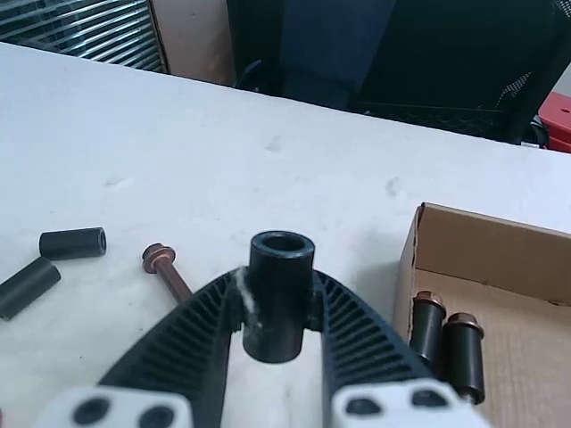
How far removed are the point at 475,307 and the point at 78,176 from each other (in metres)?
0.32

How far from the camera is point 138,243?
0.28 meters

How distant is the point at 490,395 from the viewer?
0.713 feet

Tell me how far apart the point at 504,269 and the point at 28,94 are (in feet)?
1.59

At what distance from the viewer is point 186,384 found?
0.09 metres

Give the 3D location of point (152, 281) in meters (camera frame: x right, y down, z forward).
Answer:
(-0.090, 0.043, 0.258)

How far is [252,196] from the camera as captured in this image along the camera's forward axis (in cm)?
33.6

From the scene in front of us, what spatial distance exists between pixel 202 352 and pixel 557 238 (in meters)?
0.23

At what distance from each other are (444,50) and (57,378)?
0.69 meters

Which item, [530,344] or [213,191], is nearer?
[530,344]

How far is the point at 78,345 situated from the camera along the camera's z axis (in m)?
0.22

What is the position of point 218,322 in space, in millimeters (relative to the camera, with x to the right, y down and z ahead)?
(-20, 29, 106)

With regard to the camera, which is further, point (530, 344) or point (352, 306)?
point (530, 344)

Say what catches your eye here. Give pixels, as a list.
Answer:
- black held sleeve [281, 255]

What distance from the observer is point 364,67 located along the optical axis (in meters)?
0.59

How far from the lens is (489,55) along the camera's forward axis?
67.5cm

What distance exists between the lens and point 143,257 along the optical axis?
0.26 metres

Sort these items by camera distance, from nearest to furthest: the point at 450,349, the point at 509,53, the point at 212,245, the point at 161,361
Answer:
the point at 161,361, the point at 450,349, the point at 212,245, the point at 509,53
